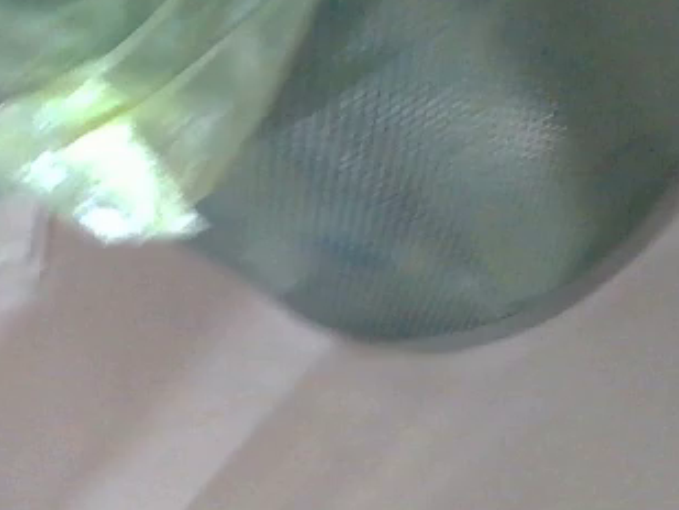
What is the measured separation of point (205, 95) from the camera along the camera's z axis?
0.168 m

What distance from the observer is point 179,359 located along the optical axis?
40.0cm

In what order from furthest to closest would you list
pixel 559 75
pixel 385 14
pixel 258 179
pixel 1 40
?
pixel 559 75, pixel 258 179, pixel 385 14, pixel 1 40

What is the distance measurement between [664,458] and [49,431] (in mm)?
285

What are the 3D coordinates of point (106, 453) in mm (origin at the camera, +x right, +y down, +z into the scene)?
(-110, 94, 397)

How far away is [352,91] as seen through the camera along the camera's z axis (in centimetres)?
18.6

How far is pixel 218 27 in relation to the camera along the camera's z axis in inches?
6.08

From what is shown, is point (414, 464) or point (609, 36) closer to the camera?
point (609, 36)

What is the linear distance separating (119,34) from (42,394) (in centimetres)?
32.8

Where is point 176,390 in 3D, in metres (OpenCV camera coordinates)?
(-0.075, 0.062, 0.393)

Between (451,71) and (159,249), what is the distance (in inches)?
10.74

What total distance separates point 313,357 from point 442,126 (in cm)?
17.7

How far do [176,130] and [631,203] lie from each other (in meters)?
0.176

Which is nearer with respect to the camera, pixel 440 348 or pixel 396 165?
pixel 396 165

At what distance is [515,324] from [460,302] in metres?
0.033

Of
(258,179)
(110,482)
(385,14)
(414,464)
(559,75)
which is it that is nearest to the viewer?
(385,14)

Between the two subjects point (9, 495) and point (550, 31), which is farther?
point (9, 495)

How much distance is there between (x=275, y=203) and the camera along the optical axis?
21.8 cm

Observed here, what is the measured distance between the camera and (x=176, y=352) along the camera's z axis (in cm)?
40.3

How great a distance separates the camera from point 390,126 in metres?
0.200

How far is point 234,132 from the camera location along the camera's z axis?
0.177 meters

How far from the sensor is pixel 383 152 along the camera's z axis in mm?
208

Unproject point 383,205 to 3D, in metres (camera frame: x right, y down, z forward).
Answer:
(0.011, -0.013, 0.229)
